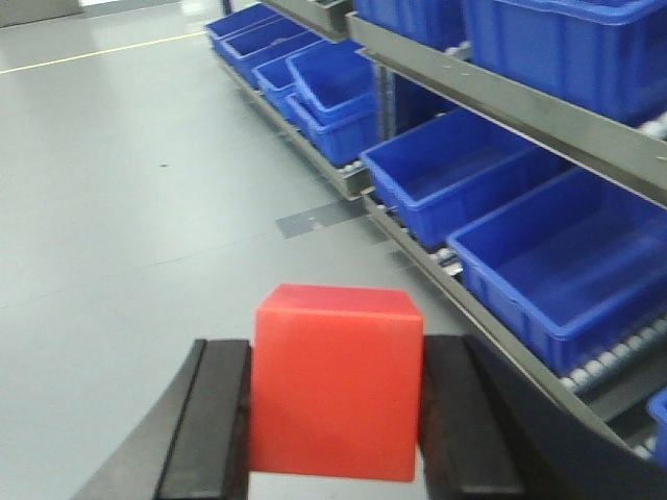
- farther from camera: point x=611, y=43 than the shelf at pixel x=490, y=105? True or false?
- False.
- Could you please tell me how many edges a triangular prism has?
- A triangular prism has nine edges.
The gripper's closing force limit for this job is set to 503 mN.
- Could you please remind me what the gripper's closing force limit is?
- The gripper's closing force limit is 503 mN.
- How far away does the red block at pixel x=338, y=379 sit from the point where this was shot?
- 11 centimeters.
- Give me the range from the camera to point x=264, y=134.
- 247 centimeters.
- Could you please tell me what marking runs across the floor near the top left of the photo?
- A thin yellow line
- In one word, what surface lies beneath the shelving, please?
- Floor
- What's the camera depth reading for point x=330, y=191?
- 200 centimeters.
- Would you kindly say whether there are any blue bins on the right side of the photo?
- Yes, there are blue bins.
